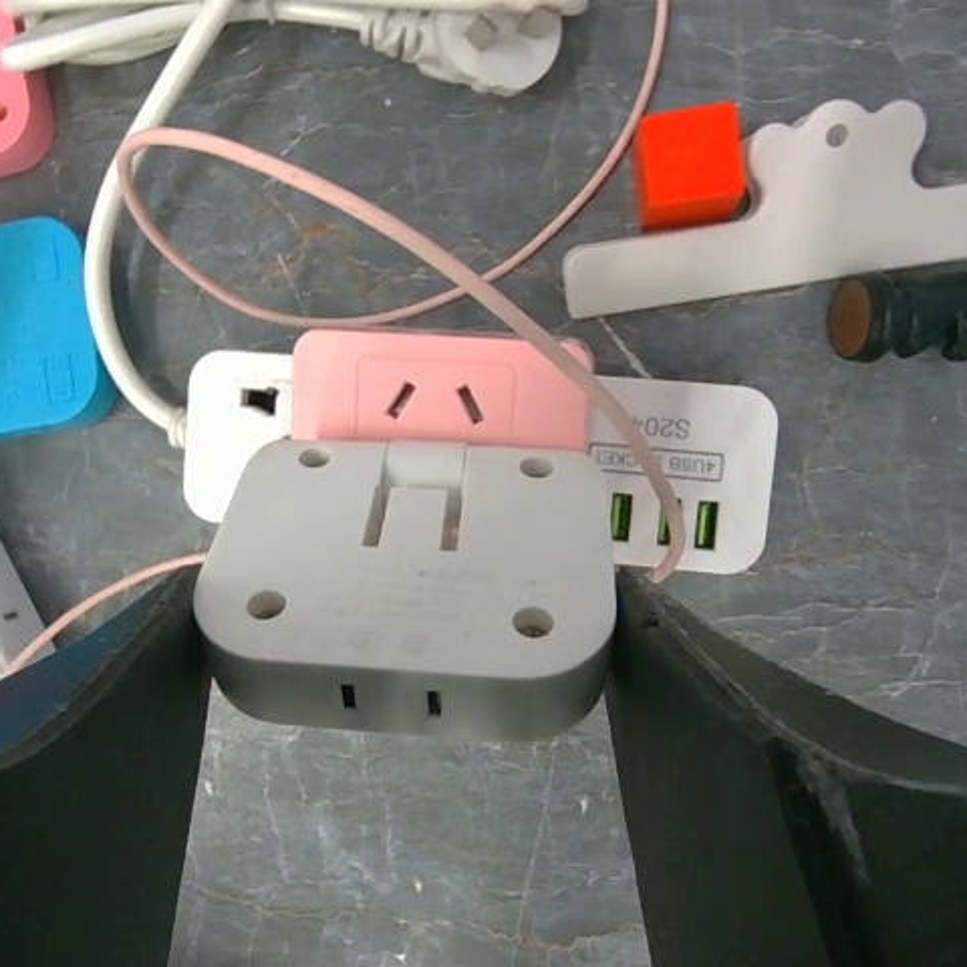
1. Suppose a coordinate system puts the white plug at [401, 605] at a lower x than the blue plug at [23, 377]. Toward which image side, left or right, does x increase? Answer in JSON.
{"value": "left"}
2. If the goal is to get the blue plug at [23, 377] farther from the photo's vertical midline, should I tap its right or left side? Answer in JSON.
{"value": "right"}
